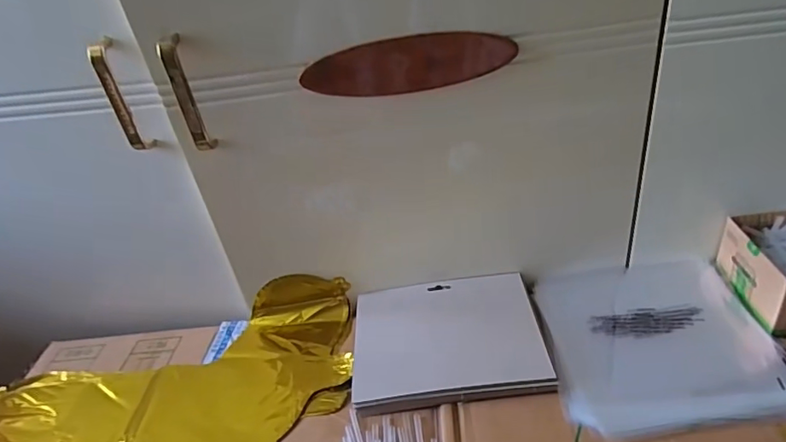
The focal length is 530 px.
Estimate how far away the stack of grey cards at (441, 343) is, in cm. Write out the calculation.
Endpoints: (353, 355), (542, 330)
Physical size: about 20.1 cm
Size in the image = sqrt((542 - 353)^2 + (355 - 330)^2) = 191 px
Depth = focal length * physical size / size in the image = 530 * 20.1 / 191 = 55.8 cm
